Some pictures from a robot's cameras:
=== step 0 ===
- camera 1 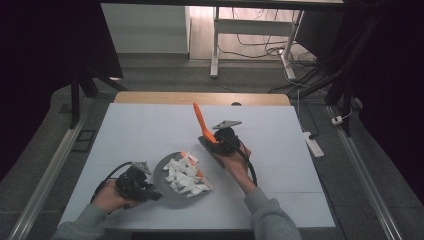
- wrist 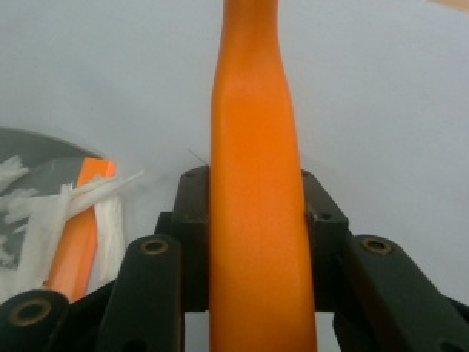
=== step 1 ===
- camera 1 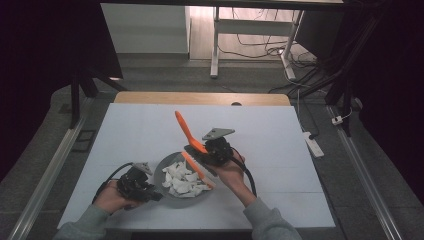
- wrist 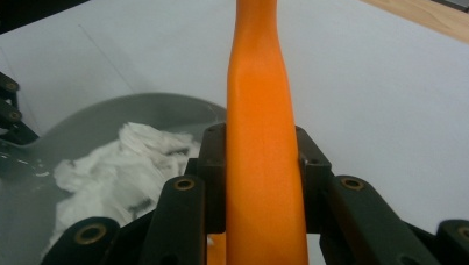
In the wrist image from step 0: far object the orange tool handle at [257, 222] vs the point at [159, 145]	the point at [159, 145]
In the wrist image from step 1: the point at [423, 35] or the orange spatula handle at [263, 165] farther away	the point at [423, 35]
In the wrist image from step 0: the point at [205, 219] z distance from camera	79 millimetres
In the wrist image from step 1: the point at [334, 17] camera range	305 millimetres
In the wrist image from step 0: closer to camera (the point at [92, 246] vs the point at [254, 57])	the point at [254, 57]
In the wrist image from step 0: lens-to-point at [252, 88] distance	94 millimetres
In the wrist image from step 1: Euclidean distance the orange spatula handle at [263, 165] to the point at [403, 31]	301 millimetres
